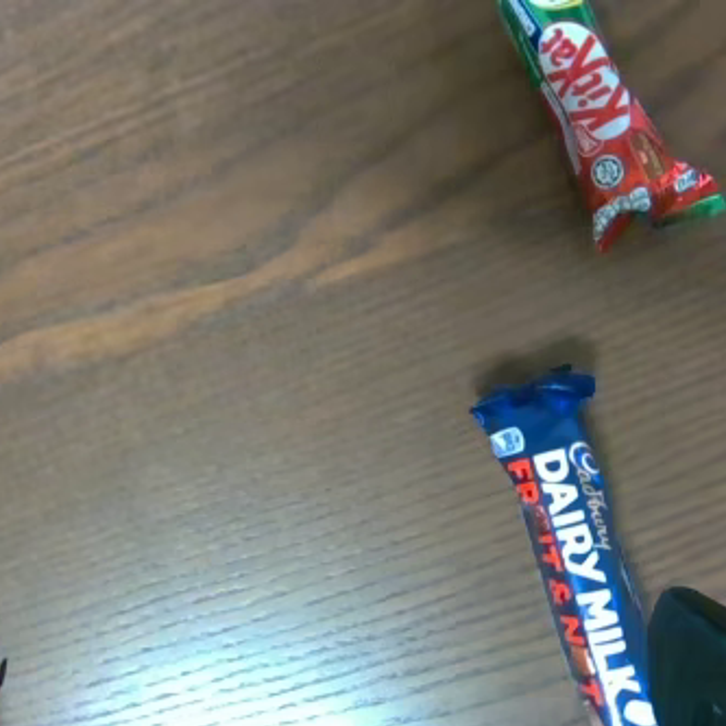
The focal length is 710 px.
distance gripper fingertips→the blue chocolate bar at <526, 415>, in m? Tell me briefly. The distance separating the blue chocolate bar at <526, 415> from the fingertips is 0.139 m.
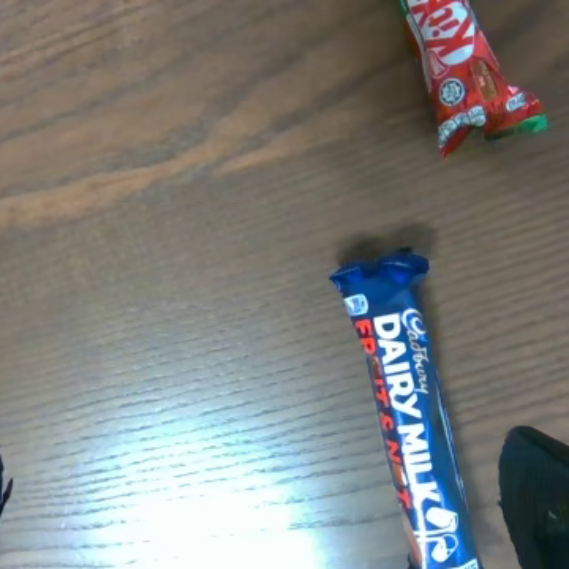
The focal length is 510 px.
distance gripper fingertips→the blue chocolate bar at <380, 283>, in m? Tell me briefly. The distance separating the blue chocolate bar at <380, 283> from the fingertips is 0.120 m.
